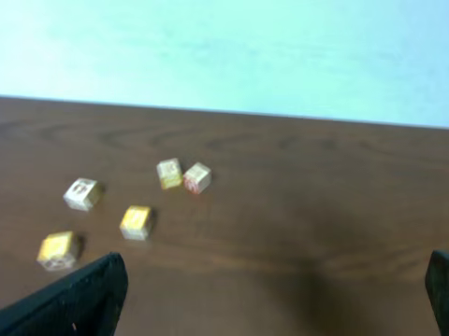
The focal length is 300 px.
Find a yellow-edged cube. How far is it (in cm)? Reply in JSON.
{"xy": [60, 247], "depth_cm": 37.9}
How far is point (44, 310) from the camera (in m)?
0.066
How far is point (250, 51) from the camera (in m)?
0.536
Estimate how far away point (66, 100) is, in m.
0.624
